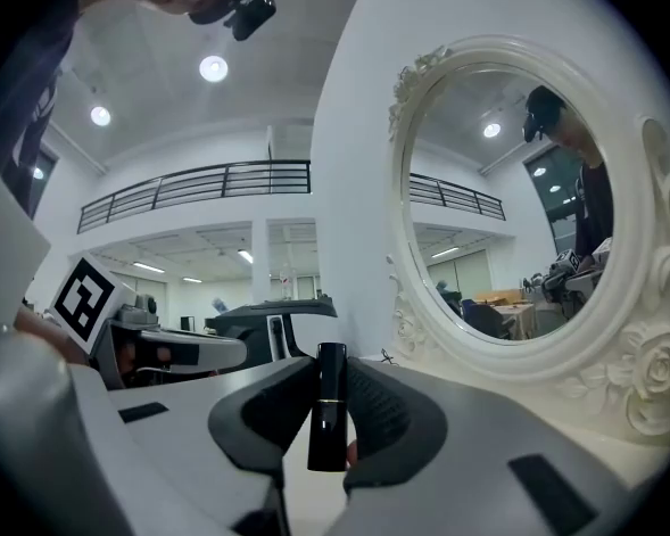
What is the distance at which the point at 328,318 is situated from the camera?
0.847 meters

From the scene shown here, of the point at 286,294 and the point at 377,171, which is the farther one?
the point at 286,294

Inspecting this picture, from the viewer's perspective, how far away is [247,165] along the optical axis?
2803 millimetres

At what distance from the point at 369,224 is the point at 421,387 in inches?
26.72

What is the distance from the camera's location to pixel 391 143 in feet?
1.454

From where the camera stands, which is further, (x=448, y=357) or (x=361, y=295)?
(x=361, y=295)

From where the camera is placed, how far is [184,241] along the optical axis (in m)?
3.005

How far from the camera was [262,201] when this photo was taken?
2.538 metres

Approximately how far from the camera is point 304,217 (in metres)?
2.622

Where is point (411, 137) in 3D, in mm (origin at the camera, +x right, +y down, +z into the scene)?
(219, -378, 409)

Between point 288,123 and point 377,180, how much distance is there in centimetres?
396.0

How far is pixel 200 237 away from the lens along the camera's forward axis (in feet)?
9.686

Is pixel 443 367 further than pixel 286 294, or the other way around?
pixel 286 294

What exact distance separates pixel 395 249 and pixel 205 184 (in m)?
3.585

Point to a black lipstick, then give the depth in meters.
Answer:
(328,426), 0.084 meters

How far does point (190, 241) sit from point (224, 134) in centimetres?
252.8

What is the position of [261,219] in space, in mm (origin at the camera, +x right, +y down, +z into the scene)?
(-1133, -760, 2483)

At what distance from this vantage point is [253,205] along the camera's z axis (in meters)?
2.500
